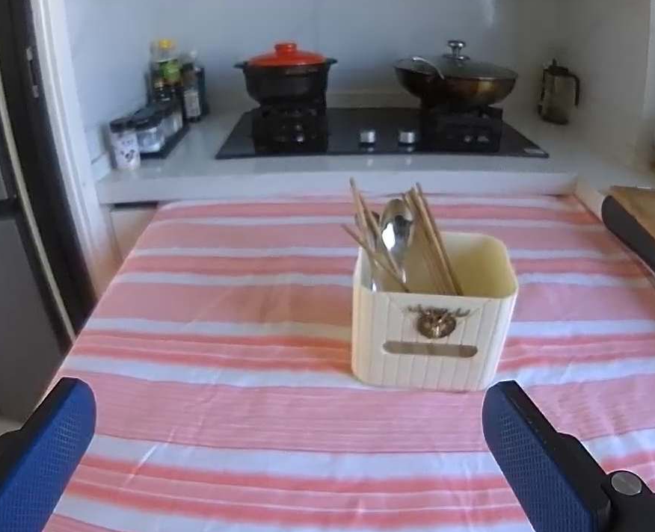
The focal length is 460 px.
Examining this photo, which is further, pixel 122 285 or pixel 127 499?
pixel 122 285

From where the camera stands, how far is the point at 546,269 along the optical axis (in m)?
0.666

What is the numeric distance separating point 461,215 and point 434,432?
493mm

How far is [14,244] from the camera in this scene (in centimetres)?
87.9

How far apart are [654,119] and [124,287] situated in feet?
3.945

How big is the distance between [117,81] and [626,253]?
1.152 m

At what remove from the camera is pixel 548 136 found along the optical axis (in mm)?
1114

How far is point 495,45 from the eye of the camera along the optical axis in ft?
4.157

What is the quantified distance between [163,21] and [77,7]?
52.5 cm

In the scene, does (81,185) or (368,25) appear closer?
(81,185)

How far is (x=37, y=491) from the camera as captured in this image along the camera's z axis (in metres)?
0.072

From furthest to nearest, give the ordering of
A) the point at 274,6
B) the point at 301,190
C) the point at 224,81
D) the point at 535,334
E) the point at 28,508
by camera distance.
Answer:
1. the point at 224,81
2. the point at 274,6
3. the point at 301,190
4. the point at 535,334
5. the point at 28,508

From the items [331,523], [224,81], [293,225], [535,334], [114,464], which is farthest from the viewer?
[224,81]

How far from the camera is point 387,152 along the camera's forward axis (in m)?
0.967

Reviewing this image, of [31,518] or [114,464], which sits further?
[114,464]

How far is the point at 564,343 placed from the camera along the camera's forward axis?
1.723 ft

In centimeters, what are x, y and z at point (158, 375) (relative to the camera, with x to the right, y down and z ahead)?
(-19.0, 12.7, 49.3)

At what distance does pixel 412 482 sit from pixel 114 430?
0.983 feet

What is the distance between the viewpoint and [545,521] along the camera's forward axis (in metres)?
0.076

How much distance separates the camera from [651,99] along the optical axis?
862 millimetres

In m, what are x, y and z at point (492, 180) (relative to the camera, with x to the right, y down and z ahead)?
(0.336, -0.170, 0.886)

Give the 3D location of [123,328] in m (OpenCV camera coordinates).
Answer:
(-0.265, 0.083, 0.559)

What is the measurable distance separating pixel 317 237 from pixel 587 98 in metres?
0.960
